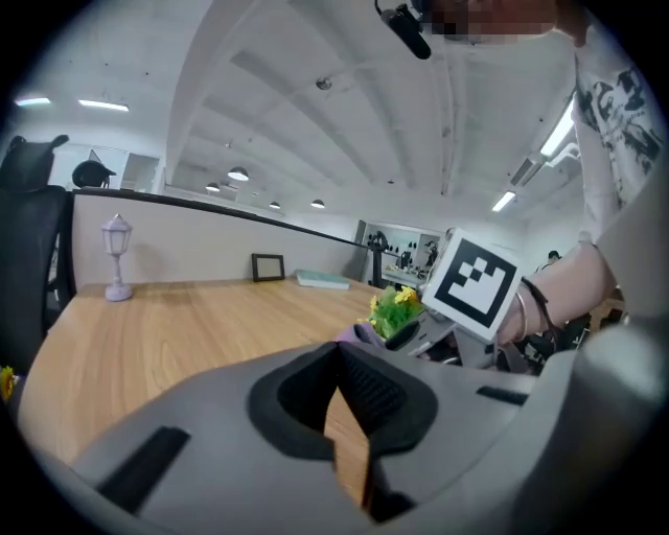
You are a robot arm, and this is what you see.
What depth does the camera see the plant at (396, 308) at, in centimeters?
25.6 cm.
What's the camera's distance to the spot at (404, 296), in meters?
0.261 m.
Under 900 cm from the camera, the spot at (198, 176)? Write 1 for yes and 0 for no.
1
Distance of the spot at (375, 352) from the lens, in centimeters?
9.1 cm.
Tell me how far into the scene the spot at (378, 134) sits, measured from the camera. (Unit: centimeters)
284.5 cm.
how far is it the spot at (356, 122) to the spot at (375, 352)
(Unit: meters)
4.023 m.
